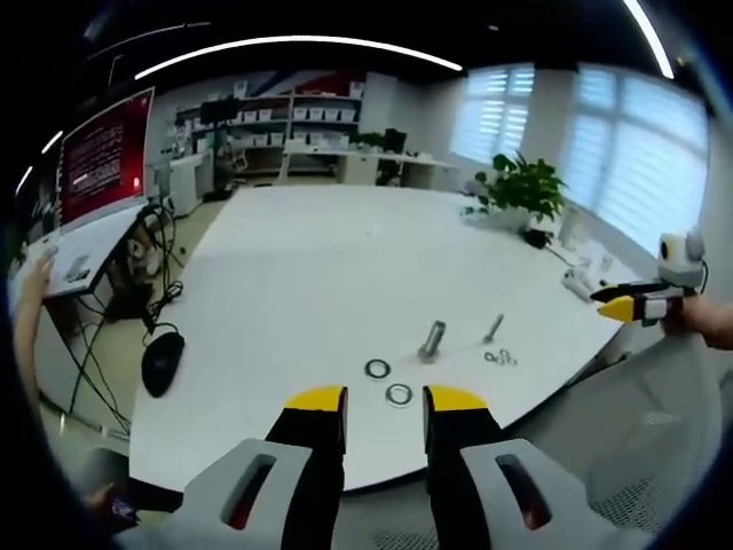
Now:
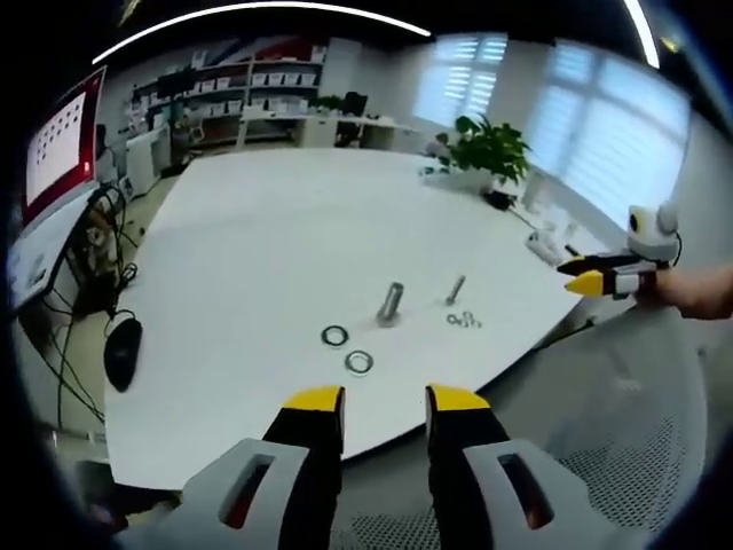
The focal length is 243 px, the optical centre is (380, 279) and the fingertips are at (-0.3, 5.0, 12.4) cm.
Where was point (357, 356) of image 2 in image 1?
[397, 389]
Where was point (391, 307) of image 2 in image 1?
[432, 344]
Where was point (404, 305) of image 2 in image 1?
[445, 343]
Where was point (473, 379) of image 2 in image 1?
[506, 414]
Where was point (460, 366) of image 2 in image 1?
[496, 401]
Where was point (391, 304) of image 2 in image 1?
[433, 341]
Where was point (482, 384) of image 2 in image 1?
[514, 419]
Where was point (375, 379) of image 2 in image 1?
[413, 411]
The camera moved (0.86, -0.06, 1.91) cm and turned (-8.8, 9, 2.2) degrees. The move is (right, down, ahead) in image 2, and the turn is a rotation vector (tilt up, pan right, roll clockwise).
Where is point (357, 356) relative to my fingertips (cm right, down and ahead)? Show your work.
Match in image 1: (397, 389)
Lens distortion: small
Corrected for the turn = (397, 389) rotated by (8.8, -9, -2.2) degrees = (362, 347)
Disparity in y = 347 − 356 = -9 px, too small to triangulate
Depth ≈ 29.6 cm
Right of the camera ≈ -3.0 cm
Down from the camera ≈ 9.8 cm
Offset = (right, down, depth) − fingertips = (-3.0, 9.8, 29.6) − (-0.3, 5.0, 12.4) = (-2.7, 4.8, 17.2) cm
Between the fingers? no
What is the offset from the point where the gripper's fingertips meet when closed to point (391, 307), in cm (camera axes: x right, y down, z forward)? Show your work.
Match in image 1: (432, 344)
Lens distortion: small
Corrected for the turn = (432, 344) rotated by (8.8, -9, -2.2) degrees = (394, 303)
Disparity in y = 303 − 307 = -4 px, too small to triangulate
Depth ≈ 32.0 cm
Right of the camera ≈ 1.3 cm
Down from the camera ≈ 3.8 cm
Offset = (right, down, depth) − fingertips = (1.3, 3.8, 32.0) − (-0.3, 5.0, 12.4) = (1.6, -1.2, 19.6) cm
Between the fingers? no
